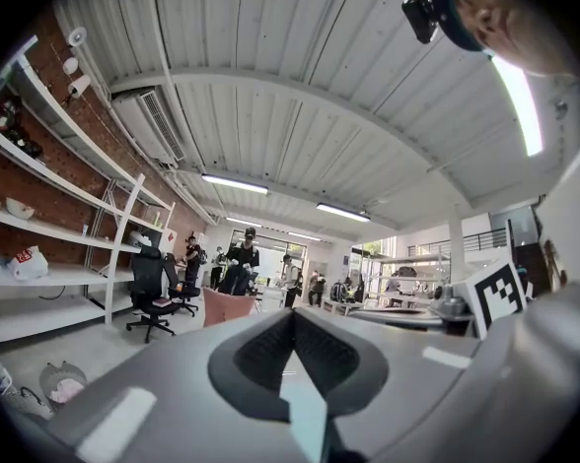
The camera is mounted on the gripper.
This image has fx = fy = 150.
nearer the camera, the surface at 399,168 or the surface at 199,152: surface at 399,168
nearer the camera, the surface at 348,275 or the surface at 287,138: surface at 287,138
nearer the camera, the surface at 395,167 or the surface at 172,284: surface at 395,167
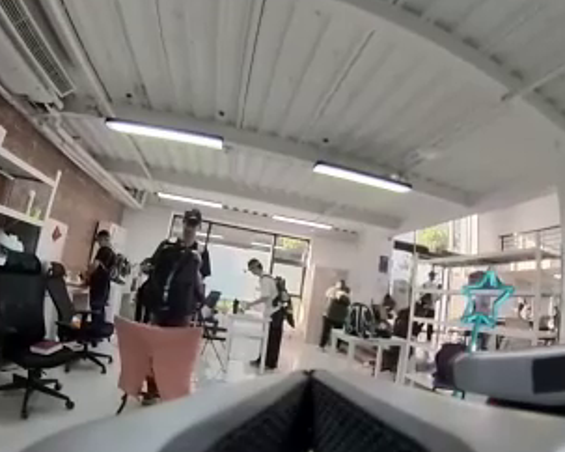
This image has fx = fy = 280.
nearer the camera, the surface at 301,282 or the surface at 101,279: surface at 101,279
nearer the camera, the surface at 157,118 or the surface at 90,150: surface at 157,118
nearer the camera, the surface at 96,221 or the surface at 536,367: surface at 536,367
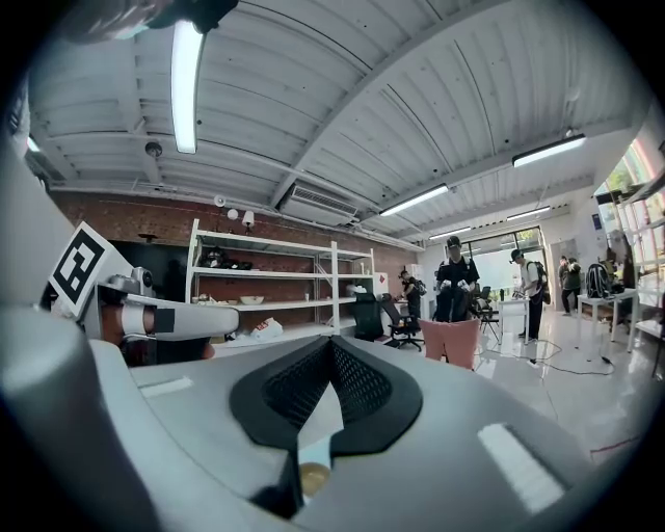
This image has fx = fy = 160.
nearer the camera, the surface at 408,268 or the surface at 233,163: surface at 233,163
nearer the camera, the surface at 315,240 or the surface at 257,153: surface at 257,153
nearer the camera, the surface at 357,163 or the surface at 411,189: surface at 357,163
